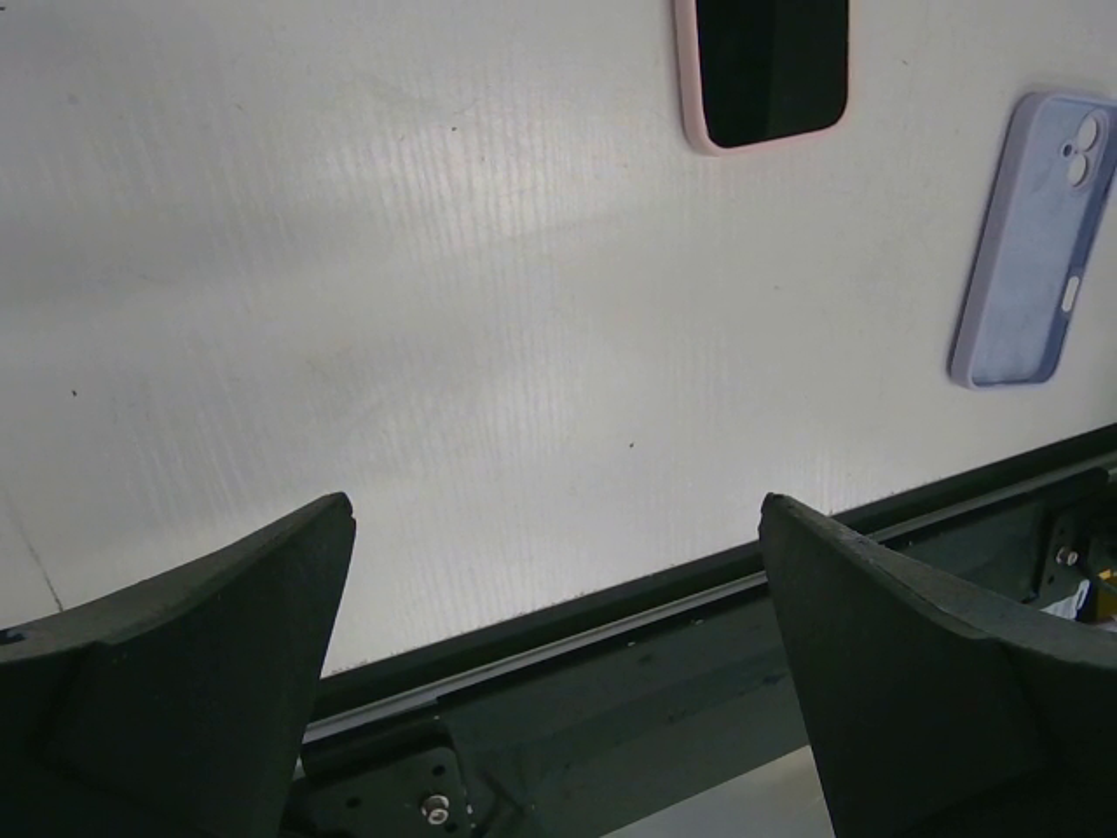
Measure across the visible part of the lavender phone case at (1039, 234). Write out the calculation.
Physical span ~ 15.1 cm
Opposite edges: (1001, 384), (1075, 95)
Span in the image = sqrt((1075 - 1001)**2 + (384 - 95)**2) = 298 px
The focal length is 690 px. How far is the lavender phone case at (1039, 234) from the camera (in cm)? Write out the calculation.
Distance from the camera = focal length * physical span / span in the image = 690 * 15.1 / 298 = 35.0 cm
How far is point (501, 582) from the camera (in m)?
0.311
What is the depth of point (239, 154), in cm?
21.6
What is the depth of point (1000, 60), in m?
0.315
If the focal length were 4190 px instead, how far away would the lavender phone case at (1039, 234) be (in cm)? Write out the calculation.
Distance from the camera = focal length * physical span / span in the image = 4190 * 15.1 / 298 = 212.3 cm
